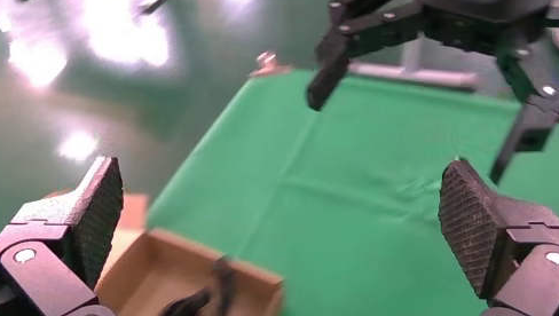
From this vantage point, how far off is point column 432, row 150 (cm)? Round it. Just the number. 76
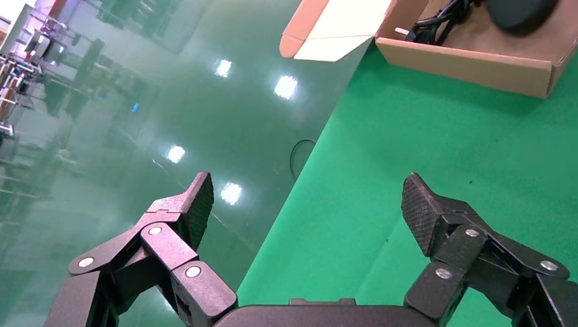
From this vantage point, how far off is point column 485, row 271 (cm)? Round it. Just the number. 10
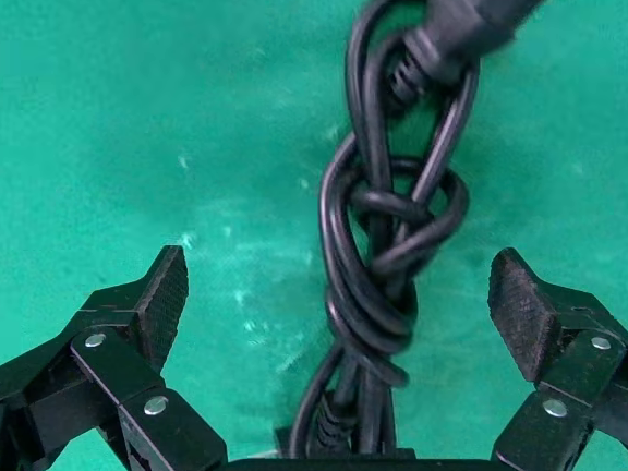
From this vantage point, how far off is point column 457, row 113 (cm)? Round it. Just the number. 15
